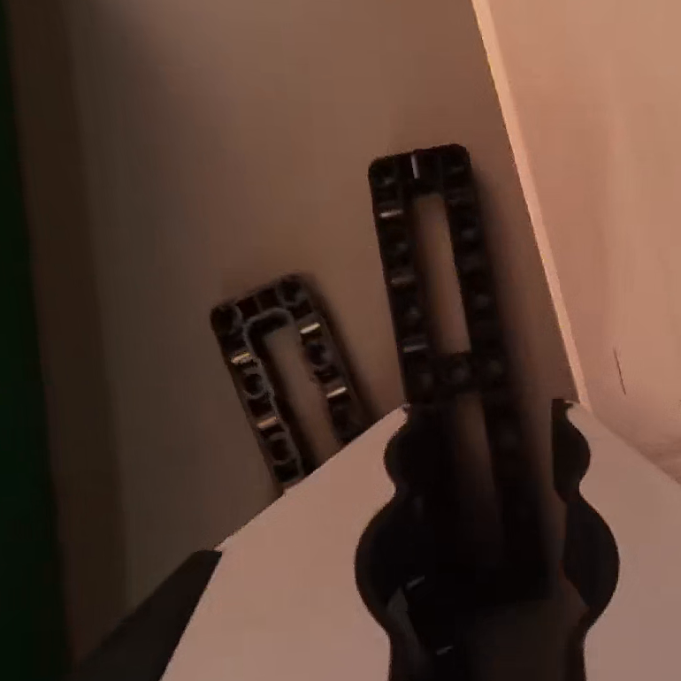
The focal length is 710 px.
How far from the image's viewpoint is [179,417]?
0.178 metres

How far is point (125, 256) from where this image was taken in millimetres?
193

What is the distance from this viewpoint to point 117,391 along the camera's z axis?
184mm

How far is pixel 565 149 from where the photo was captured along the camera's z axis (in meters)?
0.172

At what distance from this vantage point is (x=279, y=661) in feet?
0.248

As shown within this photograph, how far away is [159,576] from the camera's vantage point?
169 millimetres

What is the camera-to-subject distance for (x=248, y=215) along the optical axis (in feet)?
0.617
